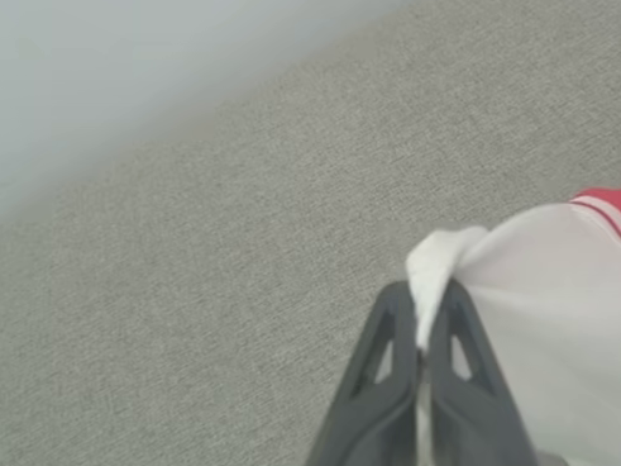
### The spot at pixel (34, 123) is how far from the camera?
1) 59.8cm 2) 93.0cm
1

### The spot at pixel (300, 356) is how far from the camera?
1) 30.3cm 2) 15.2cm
1

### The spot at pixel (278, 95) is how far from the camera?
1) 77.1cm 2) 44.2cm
2

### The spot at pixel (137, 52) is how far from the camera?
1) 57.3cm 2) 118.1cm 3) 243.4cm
1

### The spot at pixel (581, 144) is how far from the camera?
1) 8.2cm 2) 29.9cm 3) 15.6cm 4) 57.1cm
2

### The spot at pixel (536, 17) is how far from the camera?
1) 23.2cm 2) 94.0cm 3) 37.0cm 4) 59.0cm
3

